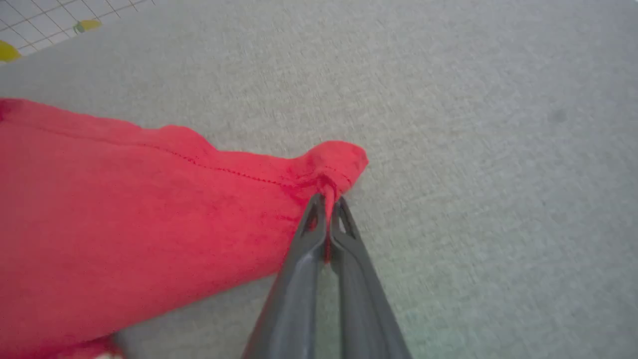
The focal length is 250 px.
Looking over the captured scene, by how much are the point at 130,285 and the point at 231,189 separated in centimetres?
5.8

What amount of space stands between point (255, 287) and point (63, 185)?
0.114 meters

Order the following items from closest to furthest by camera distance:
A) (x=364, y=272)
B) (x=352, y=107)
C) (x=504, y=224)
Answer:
(x=364, y=272) → (x=504, y=224) → (x=352, y=107)

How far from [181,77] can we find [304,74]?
81 millimetres

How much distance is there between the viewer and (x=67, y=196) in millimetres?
118

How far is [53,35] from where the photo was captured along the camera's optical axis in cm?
59.2

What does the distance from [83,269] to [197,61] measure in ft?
0.447

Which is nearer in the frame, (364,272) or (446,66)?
(364,272)

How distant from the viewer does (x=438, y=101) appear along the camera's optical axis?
13.2 centimetres

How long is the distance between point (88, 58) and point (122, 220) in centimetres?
16.6

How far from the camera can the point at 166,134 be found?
130 millimetres

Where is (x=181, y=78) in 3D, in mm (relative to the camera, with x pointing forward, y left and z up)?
(158, 90, 66)

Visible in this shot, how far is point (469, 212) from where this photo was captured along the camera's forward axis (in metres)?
0.106

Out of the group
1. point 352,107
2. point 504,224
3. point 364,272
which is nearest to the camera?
point 364,272

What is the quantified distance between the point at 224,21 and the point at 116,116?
105mm

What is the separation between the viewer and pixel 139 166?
12.2 centimetres

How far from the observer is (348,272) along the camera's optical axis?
69 mm

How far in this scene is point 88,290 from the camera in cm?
10.1

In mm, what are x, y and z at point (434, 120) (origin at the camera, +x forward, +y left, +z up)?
(127, -60, 30)

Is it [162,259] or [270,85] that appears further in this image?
[270,85]

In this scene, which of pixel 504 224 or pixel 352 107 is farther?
pixel 352 107

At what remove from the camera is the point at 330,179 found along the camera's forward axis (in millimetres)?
106

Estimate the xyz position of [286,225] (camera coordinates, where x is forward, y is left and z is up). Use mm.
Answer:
(110, 14, -21)
